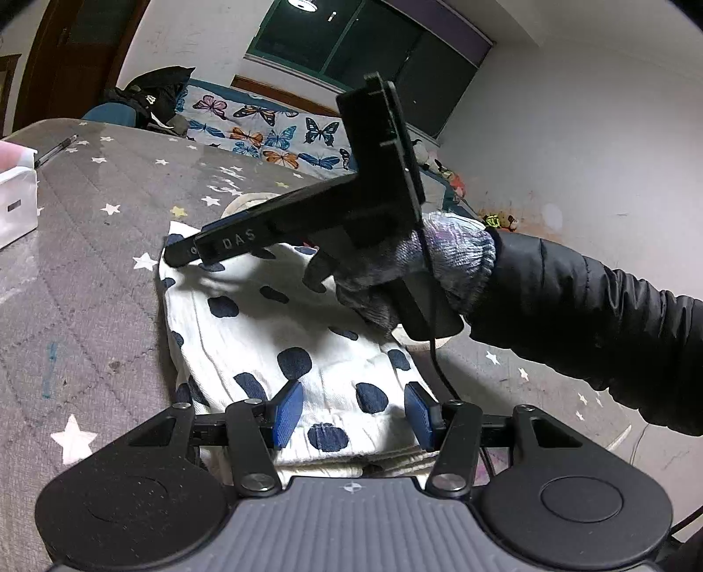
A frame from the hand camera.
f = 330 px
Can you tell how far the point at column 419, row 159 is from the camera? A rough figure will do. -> Around 2.3 metres.
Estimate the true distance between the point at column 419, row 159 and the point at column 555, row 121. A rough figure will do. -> Around 1.2 metres.
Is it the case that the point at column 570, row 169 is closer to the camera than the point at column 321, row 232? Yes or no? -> No.
